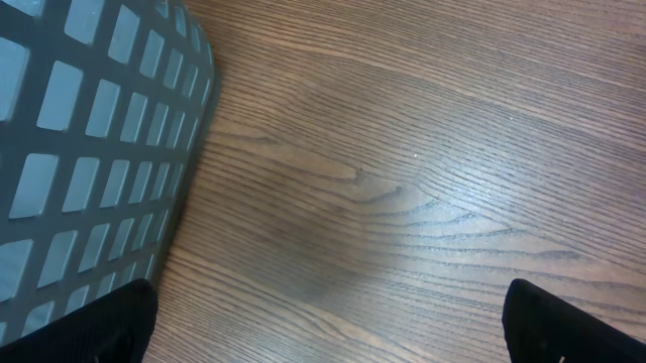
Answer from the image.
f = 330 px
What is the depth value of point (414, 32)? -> 27.6 cm
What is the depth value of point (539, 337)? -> 7.3 cm
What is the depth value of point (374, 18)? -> 28.0 cm
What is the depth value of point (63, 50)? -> 12.2 cm
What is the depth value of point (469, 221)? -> 26.8 cm
